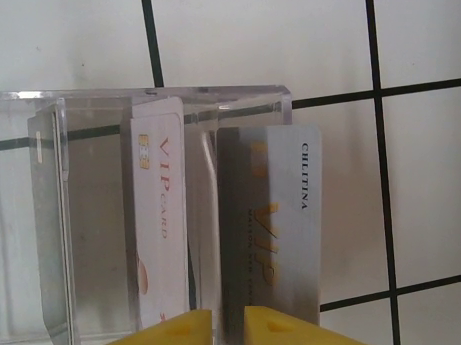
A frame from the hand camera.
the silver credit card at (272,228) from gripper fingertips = 28 mm
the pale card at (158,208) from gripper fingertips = 44 mm
